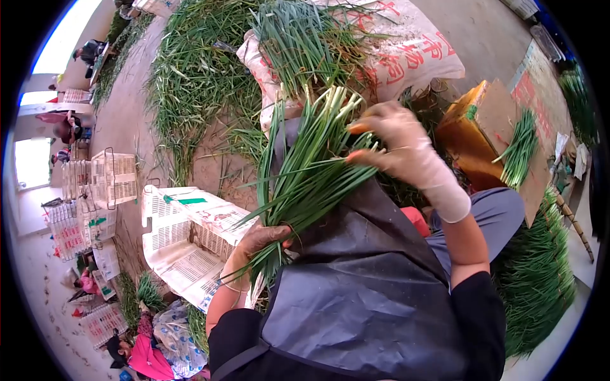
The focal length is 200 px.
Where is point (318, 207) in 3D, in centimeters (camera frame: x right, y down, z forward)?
(2.0, 2.5, 34.2)

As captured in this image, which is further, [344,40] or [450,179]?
[344,40]

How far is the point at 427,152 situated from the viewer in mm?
215

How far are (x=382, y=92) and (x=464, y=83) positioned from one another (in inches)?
23.86

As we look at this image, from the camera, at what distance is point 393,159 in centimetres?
22.5

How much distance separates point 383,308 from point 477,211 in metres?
0.41

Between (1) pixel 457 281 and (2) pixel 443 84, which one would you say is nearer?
(1) pixel 457 281

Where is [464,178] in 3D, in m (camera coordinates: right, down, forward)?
(0.713, -0.067, 0.672)

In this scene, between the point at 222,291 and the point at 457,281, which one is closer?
the point at 457,281

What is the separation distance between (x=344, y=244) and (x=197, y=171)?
1.02 m

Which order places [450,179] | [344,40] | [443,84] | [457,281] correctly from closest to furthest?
[450,179]
[457,281]
[344,40]
[443,84]

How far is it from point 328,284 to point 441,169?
0.727 feet

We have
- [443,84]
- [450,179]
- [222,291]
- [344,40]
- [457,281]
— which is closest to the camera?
[450,179]

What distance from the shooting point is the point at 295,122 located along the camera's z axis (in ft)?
1.18

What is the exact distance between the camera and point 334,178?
34.1 cm

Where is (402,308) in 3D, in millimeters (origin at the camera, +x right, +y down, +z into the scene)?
(118, 143, 189)

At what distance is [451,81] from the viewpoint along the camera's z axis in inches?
23.99

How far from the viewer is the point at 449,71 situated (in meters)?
0.42

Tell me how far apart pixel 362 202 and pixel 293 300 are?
0.746 ft

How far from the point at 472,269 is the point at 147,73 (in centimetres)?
234.6

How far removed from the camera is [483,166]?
1.634 feet

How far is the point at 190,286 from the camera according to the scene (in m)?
0.77

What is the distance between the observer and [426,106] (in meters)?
0.68
